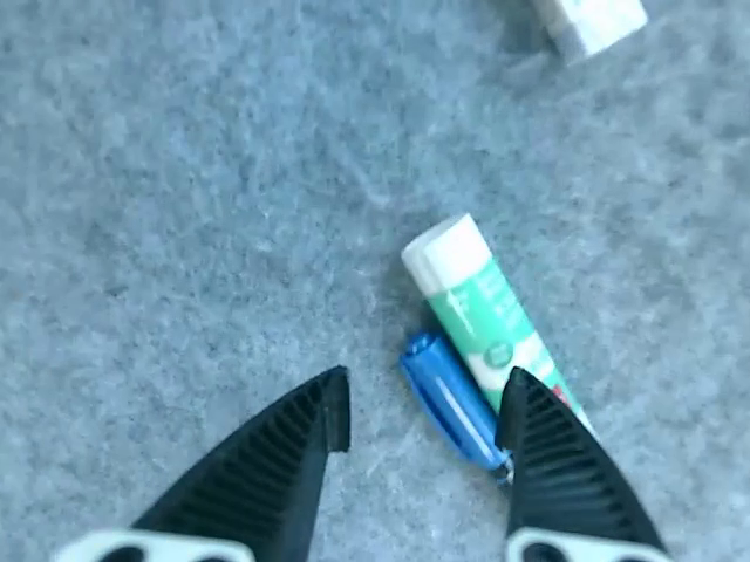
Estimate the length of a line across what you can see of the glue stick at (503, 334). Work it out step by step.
Real size ≈ 1.9 cm
Edges: (463, 358), (529, 320)
Size in the image = √((529 - 463)² + (358 - 320)²) = 76 px
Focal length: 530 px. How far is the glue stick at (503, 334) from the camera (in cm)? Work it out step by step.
Distance = focal length × real size / size in the image = 530 × 1.9 / 76 = 13.2 cm
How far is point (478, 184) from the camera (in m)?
0.136
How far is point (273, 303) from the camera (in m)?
0.138
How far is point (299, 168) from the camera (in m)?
0.133
